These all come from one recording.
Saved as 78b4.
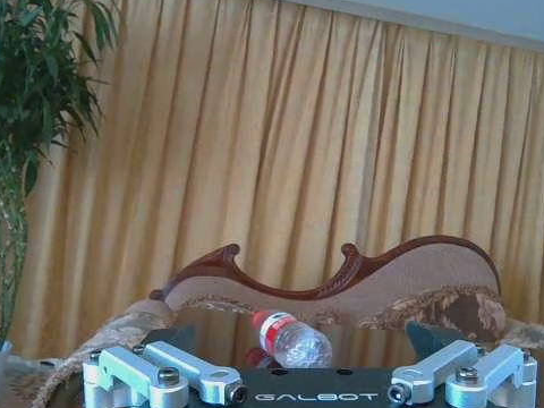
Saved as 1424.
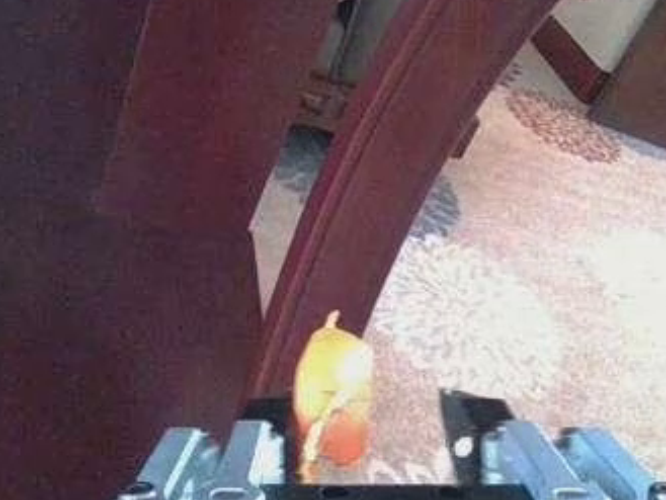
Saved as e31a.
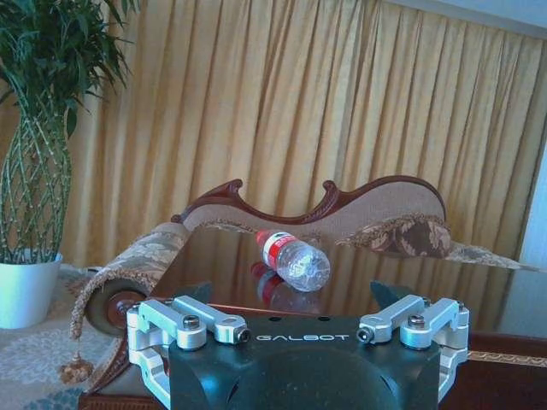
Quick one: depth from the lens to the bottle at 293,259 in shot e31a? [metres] 0.5 m
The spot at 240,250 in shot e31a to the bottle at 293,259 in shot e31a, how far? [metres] 0.2 m
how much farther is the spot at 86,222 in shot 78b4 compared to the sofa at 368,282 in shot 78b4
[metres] 0.4 m
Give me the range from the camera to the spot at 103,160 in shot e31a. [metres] 2.4 m
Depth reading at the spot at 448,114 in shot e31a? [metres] 2.7 m
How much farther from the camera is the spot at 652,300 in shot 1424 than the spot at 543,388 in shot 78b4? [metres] 0.7 m
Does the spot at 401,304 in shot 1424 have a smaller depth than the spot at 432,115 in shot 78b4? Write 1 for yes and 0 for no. 1
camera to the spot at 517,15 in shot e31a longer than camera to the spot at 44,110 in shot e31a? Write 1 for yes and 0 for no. 1
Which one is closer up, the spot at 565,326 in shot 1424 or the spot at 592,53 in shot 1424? the spot at 565,326 in shot 1424
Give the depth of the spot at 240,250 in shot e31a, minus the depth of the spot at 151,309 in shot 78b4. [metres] -1.1 m
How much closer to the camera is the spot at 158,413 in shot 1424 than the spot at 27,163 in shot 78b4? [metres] 1.3 m
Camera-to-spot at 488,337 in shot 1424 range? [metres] 1.1 m
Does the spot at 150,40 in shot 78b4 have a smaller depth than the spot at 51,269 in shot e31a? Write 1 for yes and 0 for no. 0
